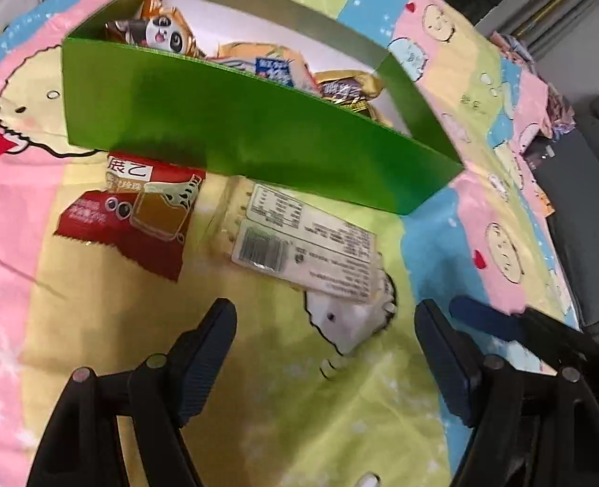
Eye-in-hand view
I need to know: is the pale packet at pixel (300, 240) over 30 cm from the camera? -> no
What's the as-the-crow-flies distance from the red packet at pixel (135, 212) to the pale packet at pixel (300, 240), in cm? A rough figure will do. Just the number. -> 9
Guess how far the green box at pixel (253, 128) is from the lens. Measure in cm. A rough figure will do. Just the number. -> 14
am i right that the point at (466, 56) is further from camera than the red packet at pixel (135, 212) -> yes
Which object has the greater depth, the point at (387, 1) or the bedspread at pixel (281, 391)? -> point at (387, 1)
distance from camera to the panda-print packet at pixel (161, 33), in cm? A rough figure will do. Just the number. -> 13
